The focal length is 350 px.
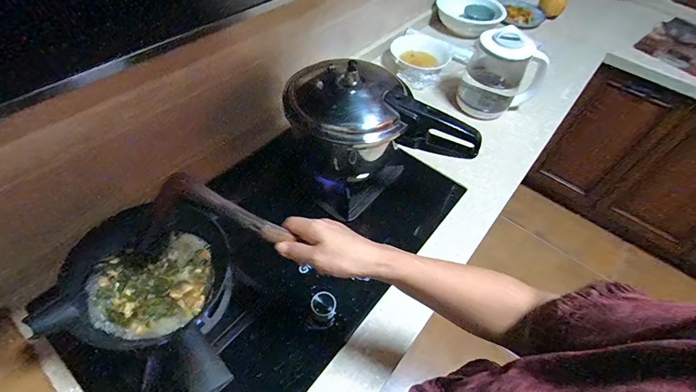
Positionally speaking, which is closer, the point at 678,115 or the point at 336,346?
the point at 336,346

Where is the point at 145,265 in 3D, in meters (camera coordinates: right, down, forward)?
(-0.311, 0.106, 0.544)

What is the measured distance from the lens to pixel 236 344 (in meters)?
0.582

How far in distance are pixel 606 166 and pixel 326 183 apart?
1475mm

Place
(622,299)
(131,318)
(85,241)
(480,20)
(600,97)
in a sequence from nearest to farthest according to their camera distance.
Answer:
(622,299) < (131,318) < (85,241) < (480,20) < (600,97)

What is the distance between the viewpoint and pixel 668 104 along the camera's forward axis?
1264 millimetres

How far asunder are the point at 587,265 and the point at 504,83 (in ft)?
3.974

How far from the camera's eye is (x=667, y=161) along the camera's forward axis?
1391 millimetres

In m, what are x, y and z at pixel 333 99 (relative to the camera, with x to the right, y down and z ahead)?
(-0.025, -0.166, 0.614)

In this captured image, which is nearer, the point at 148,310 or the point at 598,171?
the point at 148,310

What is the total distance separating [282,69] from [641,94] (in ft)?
4.262

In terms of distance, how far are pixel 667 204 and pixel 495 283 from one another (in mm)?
1568

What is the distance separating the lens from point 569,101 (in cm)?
114.9

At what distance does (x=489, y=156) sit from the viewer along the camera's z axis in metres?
0.891

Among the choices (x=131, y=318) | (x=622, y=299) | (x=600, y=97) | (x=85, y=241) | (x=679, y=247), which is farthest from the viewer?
(x=679, y=247)

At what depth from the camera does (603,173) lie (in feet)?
5.266

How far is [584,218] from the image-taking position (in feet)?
5.784

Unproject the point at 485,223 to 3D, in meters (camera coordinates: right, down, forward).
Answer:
(0.310, 0.062, 0.798)

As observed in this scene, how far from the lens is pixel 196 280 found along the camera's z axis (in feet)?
1.755

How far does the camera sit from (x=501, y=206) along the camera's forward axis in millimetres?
808

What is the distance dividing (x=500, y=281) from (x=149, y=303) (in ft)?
1.557

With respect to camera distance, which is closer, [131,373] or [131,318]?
[131,318]

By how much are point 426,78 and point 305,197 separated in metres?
0.565
